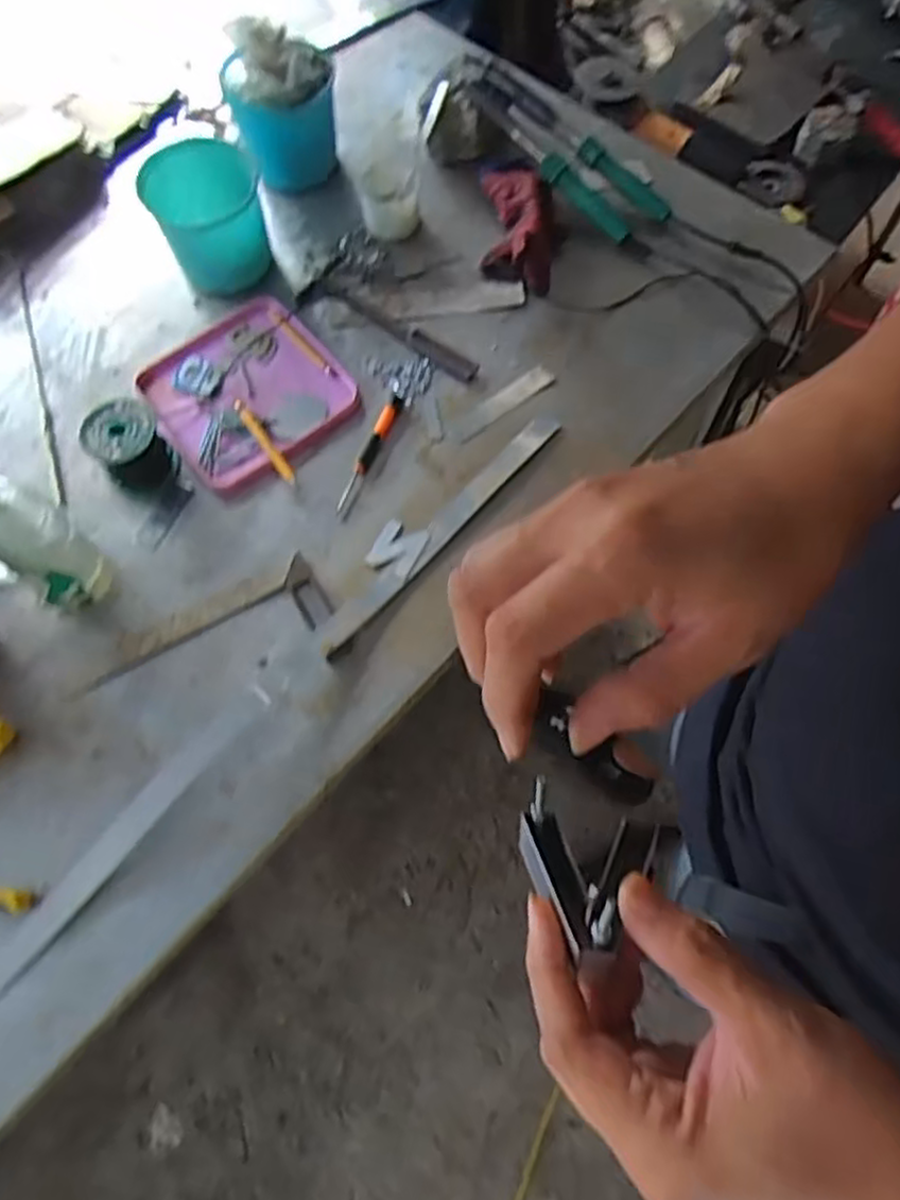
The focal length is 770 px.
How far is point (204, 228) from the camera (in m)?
0.777
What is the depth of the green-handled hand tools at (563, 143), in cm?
87.9
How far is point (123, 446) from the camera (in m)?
0.714
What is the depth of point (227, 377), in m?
0.791
